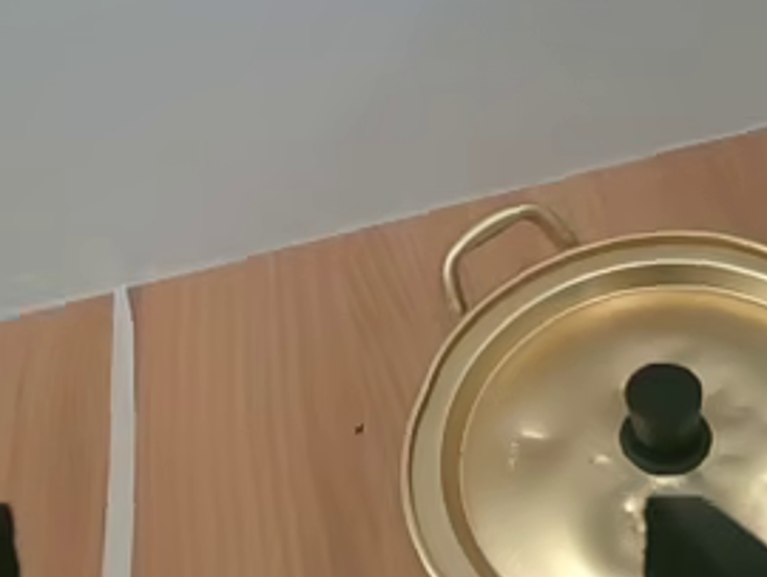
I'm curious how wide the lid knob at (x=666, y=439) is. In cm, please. I'd say 2.2 cm.
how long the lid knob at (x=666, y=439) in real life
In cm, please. About 3.3 cm, I think.
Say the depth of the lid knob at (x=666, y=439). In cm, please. Around 32.4 cm.
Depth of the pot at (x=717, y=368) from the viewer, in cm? Somewhere near 35.6 cm.
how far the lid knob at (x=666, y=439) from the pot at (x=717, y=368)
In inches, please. I'd say 1.7 in.
